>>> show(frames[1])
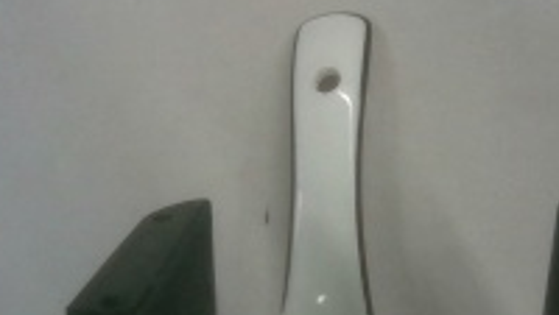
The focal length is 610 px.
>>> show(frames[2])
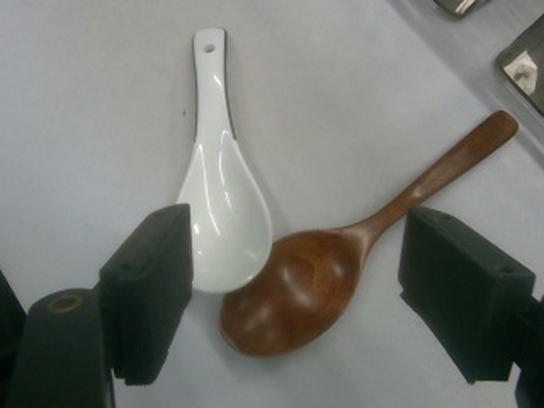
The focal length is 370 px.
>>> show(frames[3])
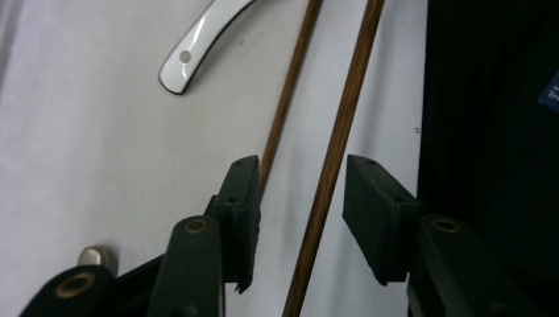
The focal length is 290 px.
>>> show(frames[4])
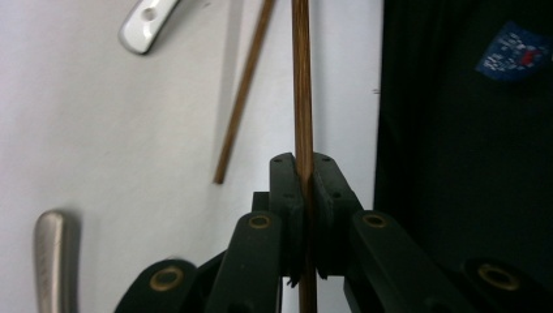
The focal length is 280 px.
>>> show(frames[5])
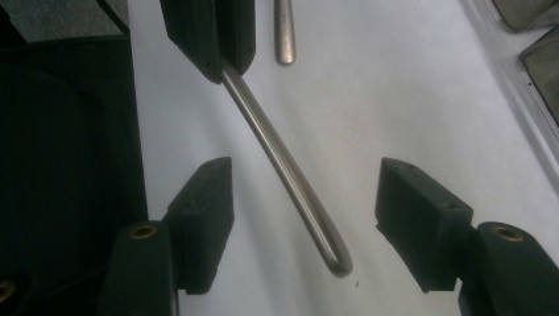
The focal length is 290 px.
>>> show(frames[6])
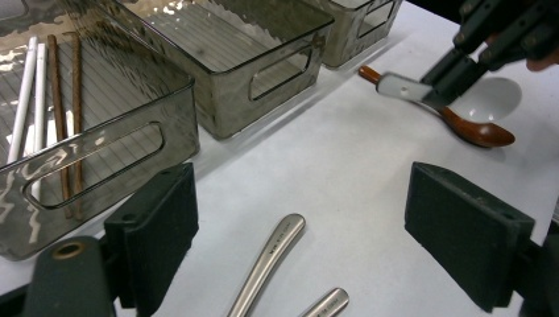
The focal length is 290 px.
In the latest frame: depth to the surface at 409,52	409 millimeters
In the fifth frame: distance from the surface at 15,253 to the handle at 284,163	164 millimeters
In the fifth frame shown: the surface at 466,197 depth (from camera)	171 millimeters
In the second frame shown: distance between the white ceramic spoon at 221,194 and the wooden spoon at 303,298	55 millimeters
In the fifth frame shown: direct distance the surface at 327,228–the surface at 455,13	209 millimeters
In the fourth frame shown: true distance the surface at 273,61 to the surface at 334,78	36 millimeters
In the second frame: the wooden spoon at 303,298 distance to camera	144 millimeters
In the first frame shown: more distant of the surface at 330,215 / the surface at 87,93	The surface at 87,93
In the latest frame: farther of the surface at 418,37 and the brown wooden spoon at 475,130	The surface at 418,37
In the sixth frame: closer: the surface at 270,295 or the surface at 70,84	The surface at 270,295
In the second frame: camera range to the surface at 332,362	159 millimeters
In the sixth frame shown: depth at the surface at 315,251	214 millimeters
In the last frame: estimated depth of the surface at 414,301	200 millimeters
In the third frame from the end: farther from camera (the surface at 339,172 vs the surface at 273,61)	The surface at 273,61
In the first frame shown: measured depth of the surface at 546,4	141 millimeters
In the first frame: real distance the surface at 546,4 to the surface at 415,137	45 millimeters
